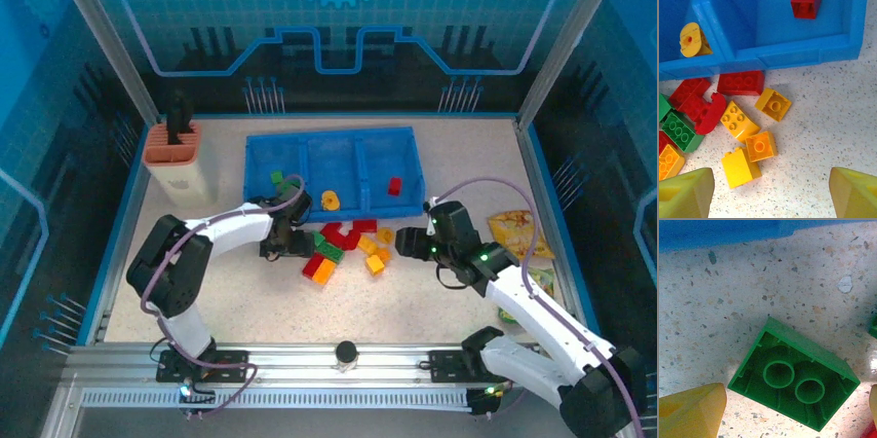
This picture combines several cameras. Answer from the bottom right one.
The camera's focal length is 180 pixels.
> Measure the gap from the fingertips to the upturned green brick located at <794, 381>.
0.014 metres.
